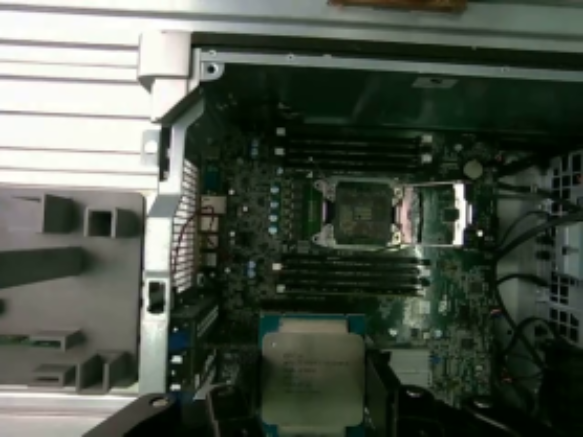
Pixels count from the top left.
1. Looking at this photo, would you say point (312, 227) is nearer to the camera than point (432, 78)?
no
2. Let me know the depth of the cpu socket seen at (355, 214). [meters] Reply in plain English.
Looks like 0.373 metres.
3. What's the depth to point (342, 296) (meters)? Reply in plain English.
That's 0.370 metres.
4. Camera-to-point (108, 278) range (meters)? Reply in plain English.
Roughly 0.383 metres.
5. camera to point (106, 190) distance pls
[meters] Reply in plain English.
Depth: 0.389 metres.
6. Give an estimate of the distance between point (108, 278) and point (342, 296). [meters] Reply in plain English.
Best guess: 0.249 metres.
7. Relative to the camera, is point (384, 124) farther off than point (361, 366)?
yes
